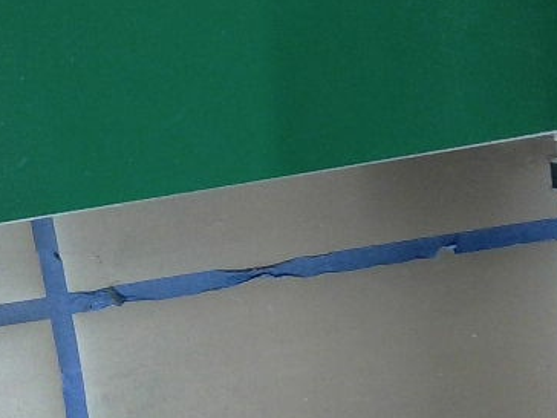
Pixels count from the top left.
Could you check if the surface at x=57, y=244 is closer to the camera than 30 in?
yes
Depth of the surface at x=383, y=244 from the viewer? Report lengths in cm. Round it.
33 cm
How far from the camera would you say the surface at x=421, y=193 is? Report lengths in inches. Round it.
13 in
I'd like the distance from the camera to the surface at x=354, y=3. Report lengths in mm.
247 mm
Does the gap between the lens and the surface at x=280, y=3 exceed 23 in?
no
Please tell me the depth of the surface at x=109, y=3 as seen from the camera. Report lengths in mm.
240 mm
